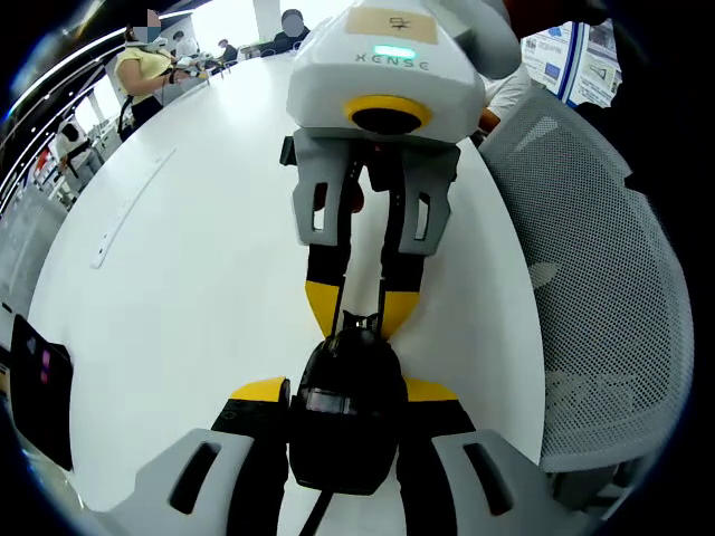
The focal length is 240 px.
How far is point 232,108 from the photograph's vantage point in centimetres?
43.2

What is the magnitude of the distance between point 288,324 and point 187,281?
0.400 ft

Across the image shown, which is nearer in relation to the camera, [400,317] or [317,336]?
[400,317]

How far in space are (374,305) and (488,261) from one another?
0.123m

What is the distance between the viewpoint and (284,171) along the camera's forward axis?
0.269 meters

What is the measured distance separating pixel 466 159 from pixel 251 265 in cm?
31.4

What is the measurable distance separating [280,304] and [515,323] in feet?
0.681

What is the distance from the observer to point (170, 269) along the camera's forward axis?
0.204m

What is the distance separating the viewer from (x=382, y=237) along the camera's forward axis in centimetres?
21.7

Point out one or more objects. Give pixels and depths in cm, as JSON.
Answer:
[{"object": "tape measure", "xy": [341, 414], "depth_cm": 7.5}]

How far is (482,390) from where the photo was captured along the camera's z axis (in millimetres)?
149

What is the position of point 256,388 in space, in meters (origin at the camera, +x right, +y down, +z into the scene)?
(-0.042, 0.051, 0.090)

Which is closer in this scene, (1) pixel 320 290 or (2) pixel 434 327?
(1) pixel 320 290

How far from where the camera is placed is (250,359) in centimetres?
16.3

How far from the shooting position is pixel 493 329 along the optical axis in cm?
17.2

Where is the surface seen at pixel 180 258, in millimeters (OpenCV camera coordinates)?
(-188, -15, 211)

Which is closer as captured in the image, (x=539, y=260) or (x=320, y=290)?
(x=320, y=290)

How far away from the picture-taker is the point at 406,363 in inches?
6.42
